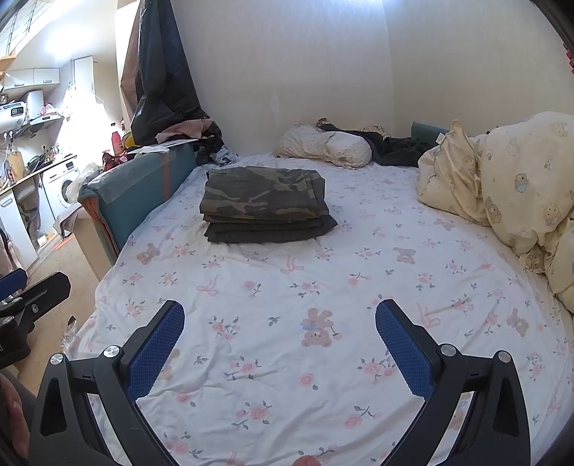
How far is the dark folded garment seen at (x=270, y=234) from me, looking through this camera? -> 0.517 metres
Not the pixel distance, the real one: how far is point (x=311, y=209) from the dark folded garment seen at (x=270, y=234)? -> 0.107 metres
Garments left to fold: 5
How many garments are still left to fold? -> There are 5 garments left to fold.
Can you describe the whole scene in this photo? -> A bed with a pale floral sheet fills most of the view, with a folded dark garment lying on it. More fabric is bundled along the far side and the right edge, and black gripper parts show in the lower corners. At the left, beyond the bed, is an area with white cabinets and a counter.
what is distance of point (x=311, y=209) to the camera -> 0.496 metres
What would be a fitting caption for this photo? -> A gripper hovers over a flower-patterned bed where a piece of dark clothing lies folded.
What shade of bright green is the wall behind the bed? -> It isn't green; the wall is off-white.
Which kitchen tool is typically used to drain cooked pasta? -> A colander
What's the as-the-crow-flies distance from point (x=390, y=166) to point (x=300, y=186)? -> 0.727 metres
